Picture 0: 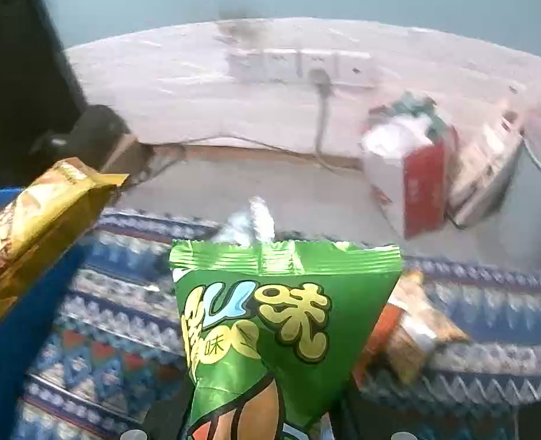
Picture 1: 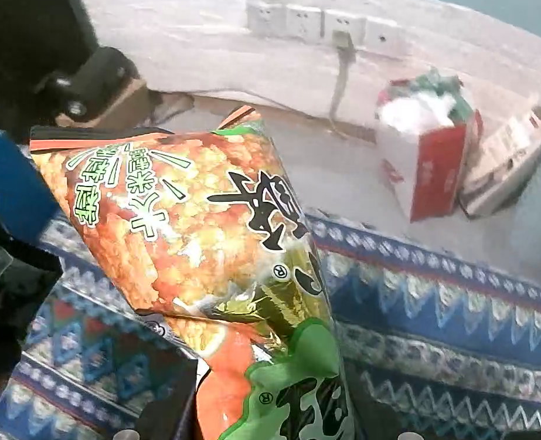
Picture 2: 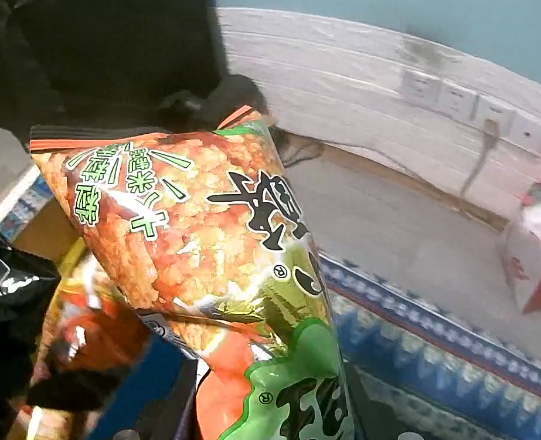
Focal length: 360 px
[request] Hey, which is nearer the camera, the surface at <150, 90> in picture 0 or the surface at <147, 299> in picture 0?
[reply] The surface at <147, 299> in picture 0 is in front.
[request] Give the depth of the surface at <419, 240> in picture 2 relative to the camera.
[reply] I'd estimate 0.821 metres.
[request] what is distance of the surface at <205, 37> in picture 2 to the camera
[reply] The surface at <205, 37> in picture 2 sits about 0.870 metres away.
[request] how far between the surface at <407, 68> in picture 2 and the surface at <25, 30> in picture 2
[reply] It's about 0.765 metres.
